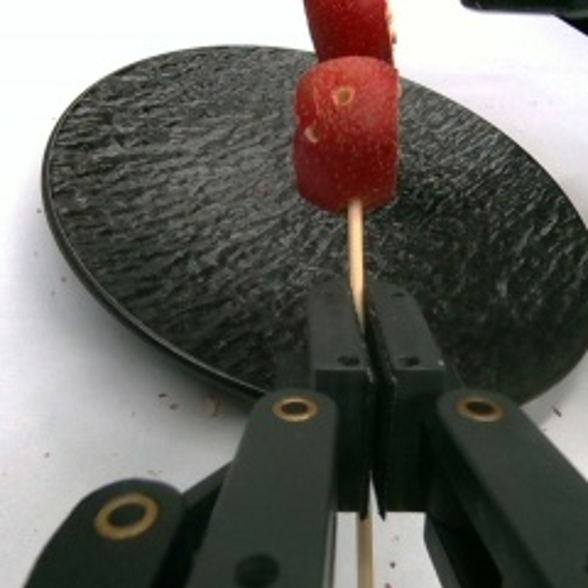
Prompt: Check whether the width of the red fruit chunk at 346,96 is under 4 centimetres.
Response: yep

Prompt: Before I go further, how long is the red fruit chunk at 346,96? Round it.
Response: roughly 3 centimetres

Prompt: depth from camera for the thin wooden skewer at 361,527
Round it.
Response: roughly 9 centimetres

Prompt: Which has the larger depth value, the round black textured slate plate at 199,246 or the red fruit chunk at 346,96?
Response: the round black textured slate plate

